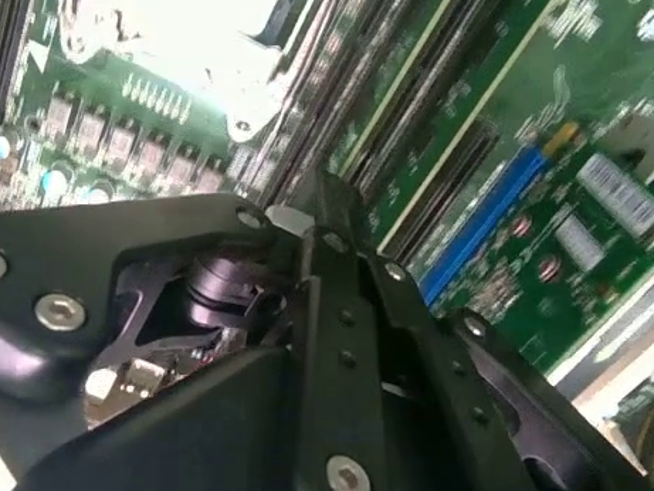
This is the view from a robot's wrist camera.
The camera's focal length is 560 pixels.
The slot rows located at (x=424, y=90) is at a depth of 17 cm.
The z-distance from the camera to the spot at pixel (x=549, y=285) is 15 cm.
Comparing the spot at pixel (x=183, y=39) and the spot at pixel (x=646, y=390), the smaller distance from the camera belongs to the spot at pixel (x=183, y=39).
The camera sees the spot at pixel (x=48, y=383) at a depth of 7 cm.
